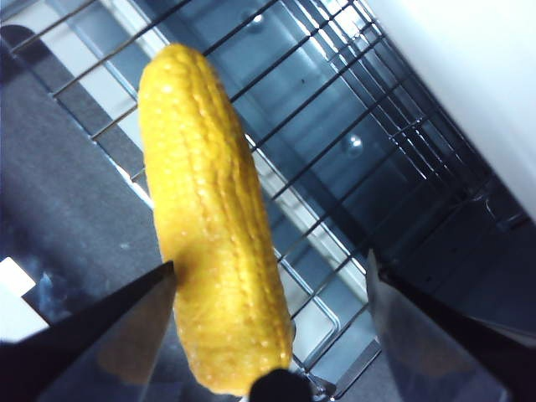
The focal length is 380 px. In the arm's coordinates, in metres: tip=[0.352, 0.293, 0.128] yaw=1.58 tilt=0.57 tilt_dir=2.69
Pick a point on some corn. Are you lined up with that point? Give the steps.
Corn: pixel (213, 252)
Where the gripper would land: (223, 261)
Error right in the image ~ -0.023 m
Error up in the image ~ 0.007 m
Image right, in the arm's axes = (cos(yaw), sin(yaw)) = (cos(1.58), sin(1.58)) = (-0.009, 1.000)
Image up, in the arm's axes = (-sin(yaw), cos(yaw)) = (-1.000, -0.009)
Move = error right * image right + error up * image up = -0.023 * (-0.009, 1.000) + 0.007 * (-1.000, -0.009) = (-0.007, -0.023) m
Target = tip + move = (0.352, 0.293) + (-0.007, -0.023) = (0.345, 0.270) m
Distance to move = sqrt((-0.007)**2 + (-0.023)**2) = 0.024 m
Lined up (within 0.02 m)? 0.024 >= 0.02, so no
